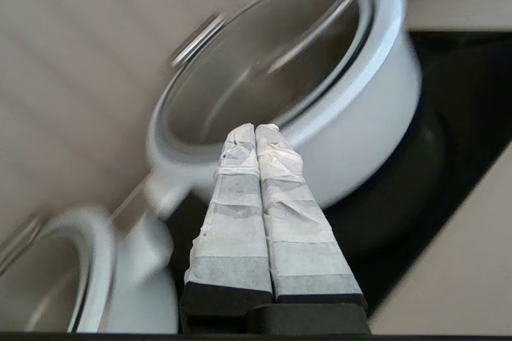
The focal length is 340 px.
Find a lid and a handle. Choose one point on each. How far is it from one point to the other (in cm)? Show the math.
Lid: pixel (226, 93), depth ≈ 55.3 cm
Handle: pixel (187, 48), depth ≈ 59.0 cm
Gap in the image plane ≈ 11.1 cm
Depth gap = 59.0 − 55.3 = 3.7 cm
Distance = √(gap in the image plane² + depth gap²) = √(11.1² + 3.7²) = 11.7 cm
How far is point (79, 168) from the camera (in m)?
0.574
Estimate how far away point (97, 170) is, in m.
0.590
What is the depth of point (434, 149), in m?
0.333
